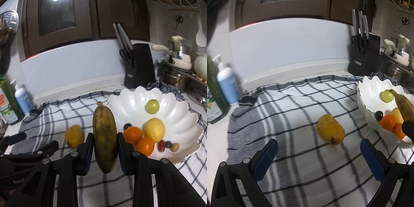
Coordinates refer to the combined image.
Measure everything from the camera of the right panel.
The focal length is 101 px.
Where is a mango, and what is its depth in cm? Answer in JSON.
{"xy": [331, 131], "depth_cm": 18.9}
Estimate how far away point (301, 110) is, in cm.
26.9
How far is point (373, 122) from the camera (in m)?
0.18
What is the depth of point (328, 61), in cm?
42.6
